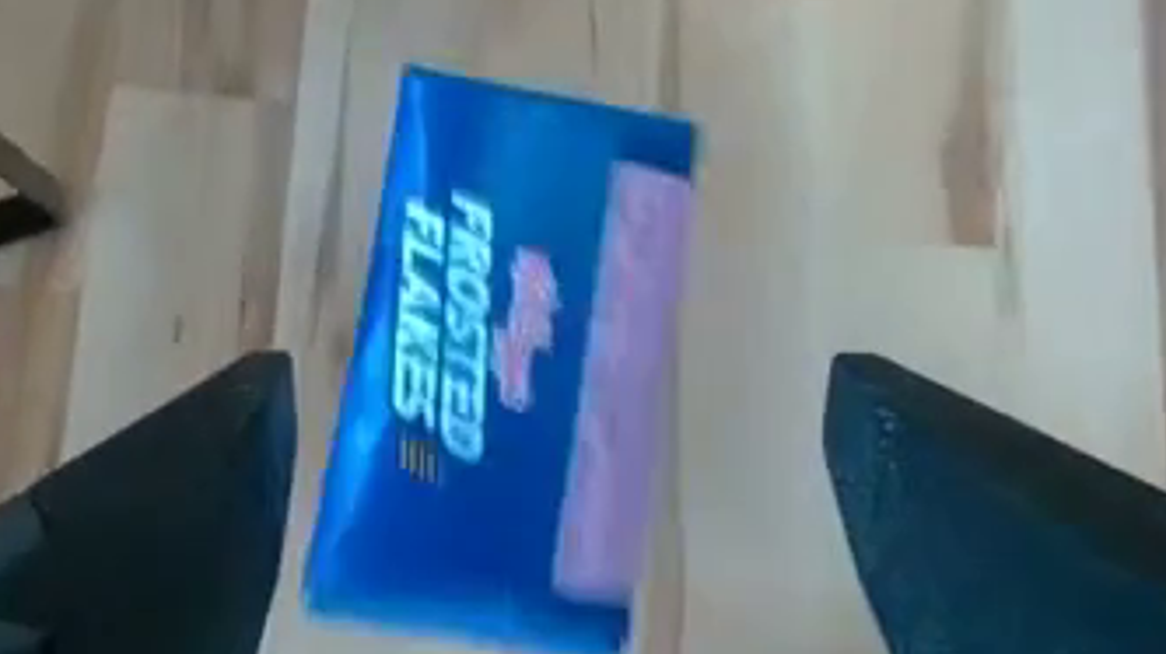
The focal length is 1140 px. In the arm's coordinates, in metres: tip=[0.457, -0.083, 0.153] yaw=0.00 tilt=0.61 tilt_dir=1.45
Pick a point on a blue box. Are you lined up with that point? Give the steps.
Blue box: at (519, 361)
Spot straight below the gripper: (532, 433)
Gap right in the image ≈ -0.002 m
Gap up in the image ≈ 0.009 m
Image right, in the arm's axes = (cos(yaw), sin(yaw)) = (cos(0.00), sin(0.00)) = (1.000, 0.000)
Image up, in the arm's axes = (-sin(yaw), cos(yaw)) = (0.000, 1.000)
Move = gap right · image right + gap up · image up = -0.002 · (1.000, 0.000) + 0.009 · (0.000, 1.000) = (-0.002, 0.009) m
Target = tip + move = (0.457, -0.083) + (-0.002, 0.009) = (0.455, -0.074) m
Distance to move = √((-0.002)² + 0.009²) = 0.009 m
Lined up (within 0.02 m)? 0.009 < 0.02, so yes
